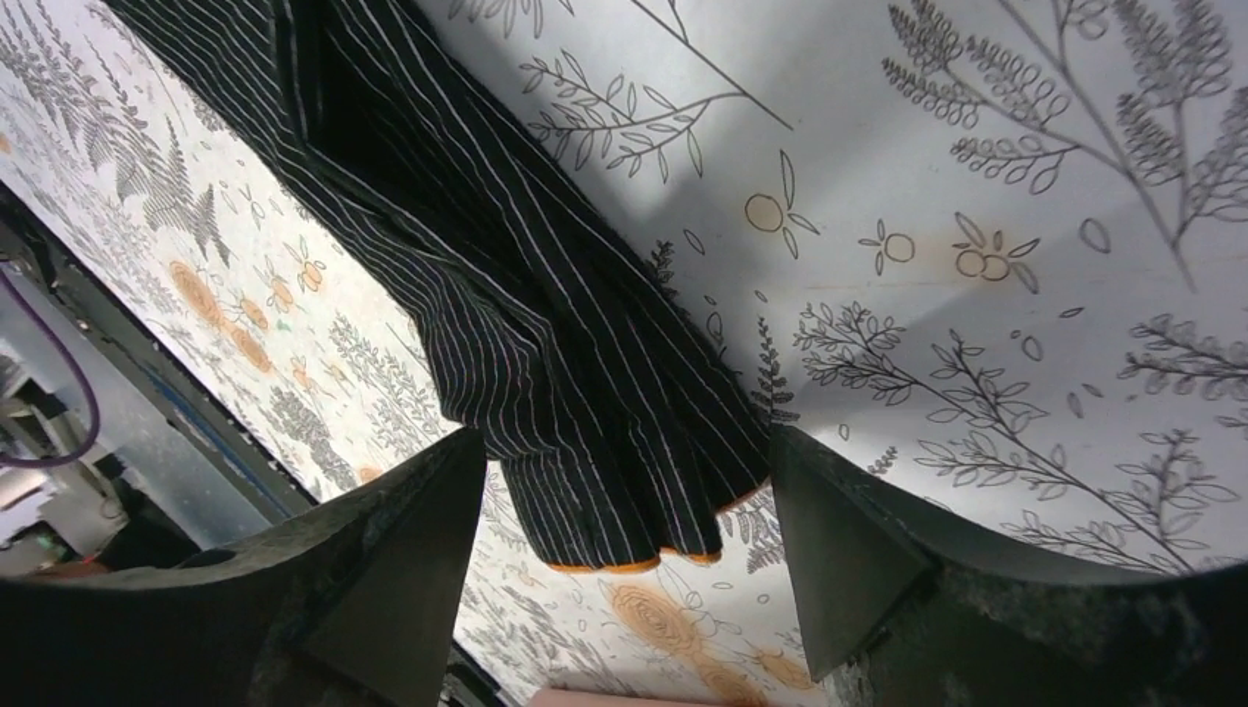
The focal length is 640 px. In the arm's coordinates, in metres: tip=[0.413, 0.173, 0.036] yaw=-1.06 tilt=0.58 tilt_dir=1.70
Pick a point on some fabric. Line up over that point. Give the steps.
Fabric: at (574, 364)
Spot straight below the gripper: (636, 427)
Gap right in the picture ≈ -0.018 m
Gap up in the picture ≈ 0.011 m
Picture right, in the arm's axes = (cos(yaw), sin(yaw)) = (cos(-1.06), sin(-1.06)) = (0.489, -0.872)
Picture up, in the arm's axes = (-sin(yaw), cos(yaw)) = (0.872, 0.489)
Move = gap right · picture right + gap up · picture up = -0.018 · (0.489, -0.872) + 0.011 · (0.872, 0.489) = (0.001, 0.021) m
Target = tip + move = (0.413, 0.173) + (0.001, 0.021) = (0.414, 0.194) m
Length of the move = √(0.001² + 0.021²) = 0.021 m
Already lined up (within 0.02 m)? 0.021 ≥ 0.02, so no
